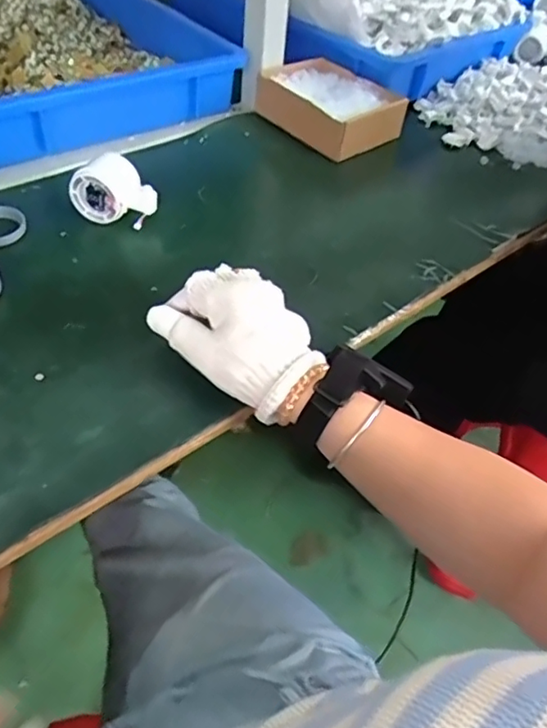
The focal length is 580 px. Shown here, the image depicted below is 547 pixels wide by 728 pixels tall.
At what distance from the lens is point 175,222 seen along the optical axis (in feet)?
2.108

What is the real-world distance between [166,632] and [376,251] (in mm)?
433

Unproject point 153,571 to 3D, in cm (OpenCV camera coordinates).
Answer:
(-11.6, 20.0, 55.6)

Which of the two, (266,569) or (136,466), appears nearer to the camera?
(136,466)

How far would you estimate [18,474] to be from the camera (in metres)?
0.399

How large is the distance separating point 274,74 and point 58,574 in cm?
96.8

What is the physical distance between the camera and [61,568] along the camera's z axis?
3.706 feet

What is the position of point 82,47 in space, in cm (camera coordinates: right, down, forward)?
(-29.8, -49.3, 89.9)

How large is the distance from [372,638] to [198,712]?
79.6cm

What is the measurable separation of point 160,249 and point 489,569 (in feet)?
1.440

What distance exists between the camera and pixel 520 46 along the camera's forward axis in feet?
3.400

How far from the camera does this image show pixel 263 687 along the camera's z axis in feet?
1.256

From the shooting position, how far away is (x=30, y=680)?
0.993 m

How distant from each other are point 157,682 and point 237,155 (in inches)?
23.88

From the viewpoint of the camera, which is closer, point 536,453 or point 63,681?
point 536,453

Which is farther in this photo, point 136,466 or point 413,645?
point 413,645

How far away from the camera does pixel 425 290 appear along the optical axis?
22.72 inches

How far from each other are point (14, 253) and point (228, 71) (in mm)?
421

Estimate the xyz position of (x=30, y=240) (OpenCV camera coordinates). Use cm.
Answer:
(-25.0, -12.7, 59.6)

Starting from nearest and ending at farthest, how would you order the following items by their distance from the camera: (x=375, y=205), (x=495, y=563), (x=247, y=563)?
(x=495, y=563), (x=247, y=563), (x=375, y=205)

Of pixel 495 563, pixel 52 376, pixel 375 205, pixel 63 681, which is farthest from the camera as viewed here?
pixel 63 681

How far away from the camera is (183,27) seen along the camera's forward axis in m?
0.873

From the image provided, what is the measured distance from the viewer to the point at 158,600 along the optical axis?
53.2 cm
